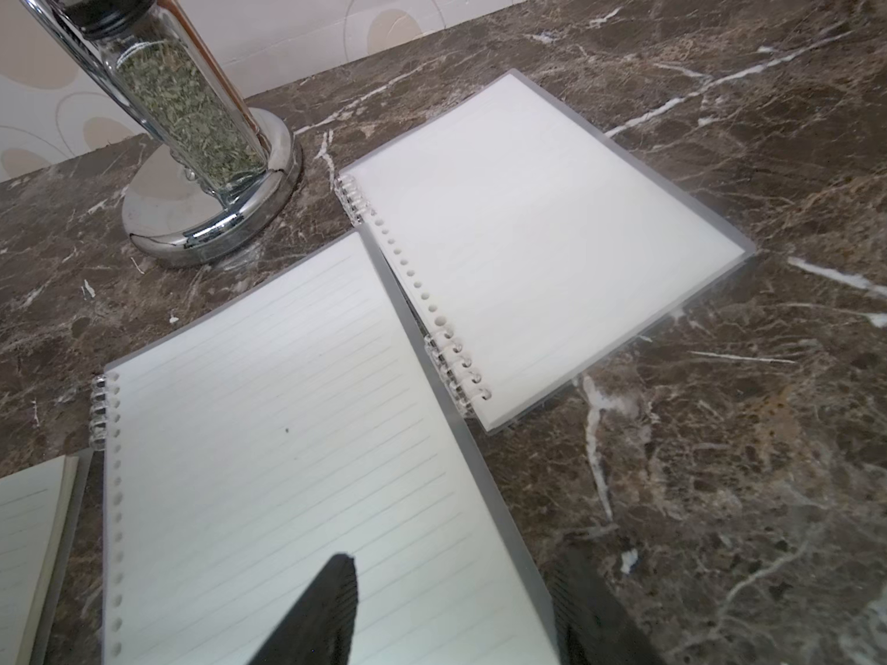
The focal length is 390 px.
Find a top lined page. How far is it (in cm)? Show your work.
Pixel: (544, 249)
Edges: (413, 302), (641, 169)
Span in pixels = sqrt((641 - 413)**2 + (302 - 169)**2) = 264 px
Actual span ~ 14.9 cm
Depth = focal length * actual span / span in pixels = 390 * 14.9 / 264 = 22.0 cm
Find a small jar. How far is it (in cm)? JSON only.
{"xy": [150, 49], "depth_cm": 20.9}
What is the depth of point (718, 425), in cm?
16.3
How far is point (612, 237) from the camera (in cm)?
21.1
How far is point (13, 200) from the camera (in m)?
0.40
